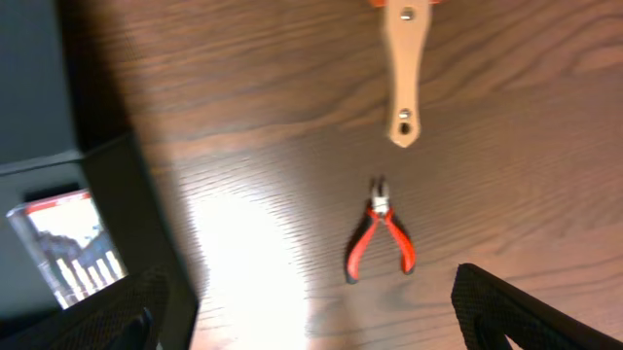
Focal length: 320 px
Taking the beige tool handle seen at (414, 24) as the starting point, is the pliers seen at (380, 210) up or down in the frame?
down

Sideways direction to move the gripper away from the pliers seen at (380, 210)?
left

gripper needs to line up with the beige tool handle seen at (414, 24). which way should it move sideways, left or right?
right

